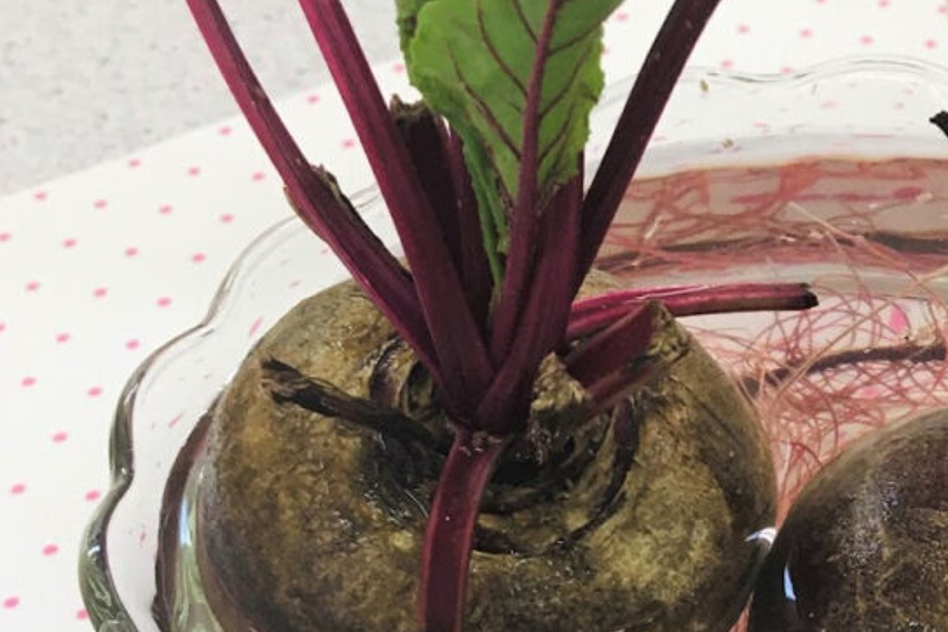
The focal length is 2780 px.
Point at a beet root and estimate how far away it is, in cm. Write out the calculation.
Position in the image: (540, 559)
Opposite edges: (198, 515), (755, 559)
Apparent size = sqrt((755 - 198)^2 + (559 - 515)^2) = 559 px
Actual size ≈ 7.5 cm
Distance from the camera = focal length * actual size / apparent size = 2780 * 7.5 / 559 = 37.3 cm
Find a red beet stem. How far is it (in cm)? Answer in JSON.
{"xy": [226, 46], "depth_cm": 35.9}
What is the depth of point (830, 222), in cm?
50.2
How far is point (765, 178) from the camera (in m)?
0.500
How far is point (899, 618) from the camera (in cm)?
36.8
